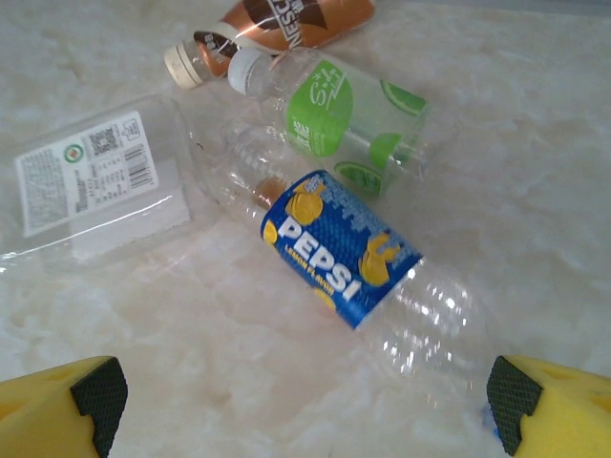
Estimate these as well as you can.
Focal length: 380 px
sensor-to-green-labelled bottle seen at column 353, row 129 distance (cm): 22
dist the brown-labelled bottle seen at column 277, row 24 to the white label seen at column 95, row 181 (cm): 17
the white label seen at column 95, row 181 camera distance (cm): 23
distance from camera to the surface at column 285, row 336 (cm): 24
distance from camera to the brown-labelled bottle seen at column 277, row 24 (cm): 27
